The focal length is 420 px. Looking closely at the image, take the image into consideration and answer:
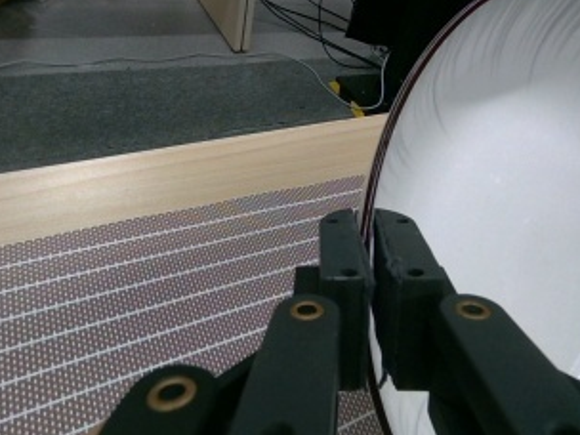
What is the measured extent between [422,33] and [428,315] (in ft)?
4.697

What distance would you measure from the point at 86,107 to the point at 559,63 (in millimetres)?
1298

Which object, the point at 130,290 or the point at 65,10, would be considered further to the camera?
the point at 65,10

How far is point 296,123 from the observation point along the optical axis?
1383 millimetres

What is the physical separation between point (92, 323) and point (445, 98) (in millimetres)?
165

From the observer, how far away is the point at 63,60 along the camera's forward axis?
134.9 cm

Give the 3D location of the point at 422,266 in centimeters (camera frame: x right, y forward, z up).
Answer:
(2.6, 8.0, -1.0)

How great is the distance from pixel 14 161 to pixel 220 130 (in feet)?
1.707

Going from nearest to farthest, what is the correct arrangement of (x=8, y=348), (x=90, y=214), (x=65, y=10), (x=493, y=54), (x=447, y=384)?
(x=447, y=384)
(x=493, y=54)
(x=8, y=348)
(x=90, y=214)
(x=65, y=10)

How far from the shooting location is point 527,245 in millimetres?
149

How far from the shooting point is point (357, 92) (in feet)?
4.996

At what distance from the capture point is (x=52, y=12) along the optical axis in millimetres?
1505

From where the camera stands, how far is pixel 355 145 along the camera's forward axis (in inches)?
12.68

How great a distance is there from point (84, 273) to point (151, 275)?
0.028 meters

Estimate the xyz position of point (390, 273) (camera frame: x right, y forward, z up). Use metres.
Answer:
(0.020, 0.082, -0.011)

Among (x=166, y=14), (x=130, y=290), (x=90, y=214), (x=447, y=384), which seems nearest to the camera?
(x=447, y=384)

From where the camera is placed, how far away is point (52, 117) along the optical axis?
1.178 m

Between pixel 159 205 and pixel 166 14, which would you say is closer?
pixel 159 205

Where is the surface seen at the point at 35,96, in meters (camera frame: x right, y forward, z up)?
(-0.708, 1.219, 0.339)

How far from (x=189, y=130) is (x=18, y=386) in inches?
45.59

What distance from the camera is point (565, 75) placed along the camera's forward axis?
0.158 metres

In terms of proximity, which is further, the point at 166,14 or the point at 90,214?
the point at 166,14

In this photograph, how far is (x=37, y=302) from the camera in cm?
18.0
